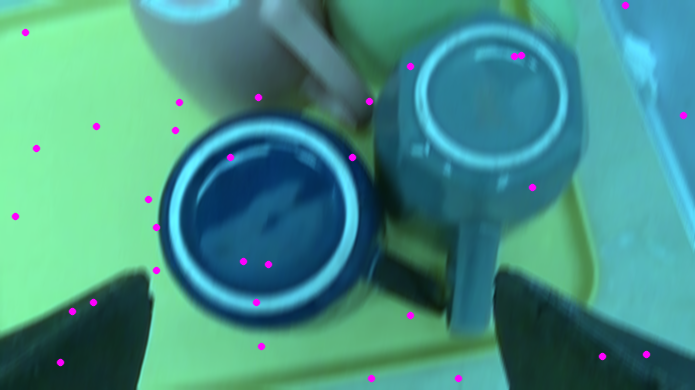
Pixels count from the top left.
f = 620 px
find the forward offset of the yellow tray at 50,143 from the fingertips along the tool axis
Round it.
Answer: approx. 7 in
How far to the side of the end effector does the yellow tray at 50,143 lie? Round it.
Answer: 6 in left
